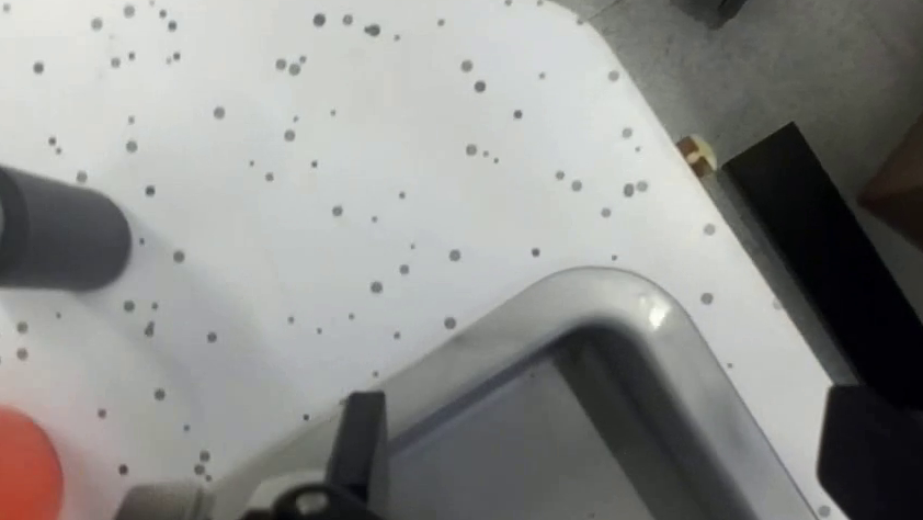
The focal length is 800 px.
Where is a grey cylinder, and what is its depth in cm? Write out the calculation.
Pixel: (1, 228)
Endpoints: (12, 287), (15, 170)
Apparent span = sqrt((15 - 12)^2 + (287 - 170)^2) = 117 px
Actual span ≈ 2.7 cm
Distance from the camera = focal length * actual span / apparent span = 800 * 2.7 / 117 = 18.5 cm
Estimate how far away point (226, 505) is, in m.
0.216
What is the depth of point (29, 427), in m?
0.219
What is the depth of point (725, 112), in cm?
75.2
